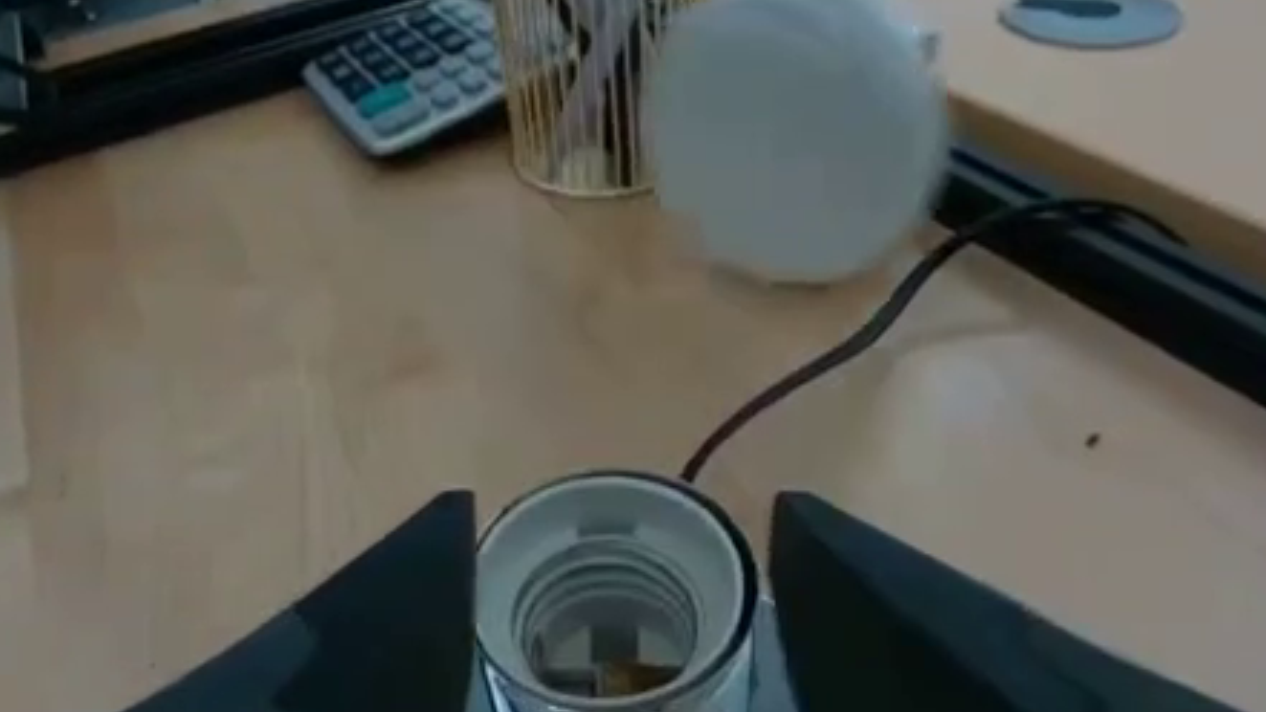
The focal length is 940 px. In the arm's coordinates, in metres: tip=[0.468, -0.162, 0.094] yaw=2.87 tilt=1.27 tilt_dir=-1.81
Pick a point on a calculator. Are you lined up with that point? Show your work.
Calculator: pixel (411, 81)
Going straight down, the gripper lands: below the picture
Error right in the picture ≈ -0.075 m
Error up in the picture ≈ 0.335 m
Picture right, in the arm's axes = (cos(yaw), sin(yaw)) = (cos(2.87), sin(2.87)) = (-0.963, 0.268)
Picture up, in the arm's axes = (-sin(yaw), cos(yaw)) = (-0.268, -0.963)
Move = error right × picture right + error up × picture up = -0.075 × (-0.963, 0.268) + 0.335 × (-0.268, -0.963) = (-0.018, -0.343) m
Goal = tip + move = (0.468, -0.162) + (-0.018, -0.343) = (0.450, -0.505) m
Length of the move = √((-0.018)² + (-0.343)²) = 0.343 m
Lined up (within 0.02 m)? 0.343 ≥ 0.02, so no
